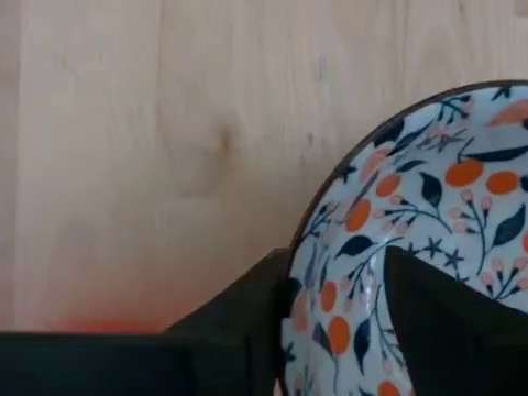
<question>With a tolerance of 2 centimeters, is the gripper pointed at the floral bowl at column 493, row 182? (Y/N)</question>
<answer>N</answer>
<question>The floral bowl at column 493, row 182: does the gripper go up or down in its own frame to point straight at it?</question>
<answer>up</answer>
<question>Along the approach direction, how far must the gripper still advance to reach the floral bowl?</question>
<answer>1.0 centimeters</answer>
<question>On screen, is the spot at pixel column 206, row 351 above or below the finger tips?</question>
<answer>below</answer>
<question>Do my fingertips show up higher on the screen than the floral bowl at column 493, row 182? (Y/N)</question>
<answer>N</answer>
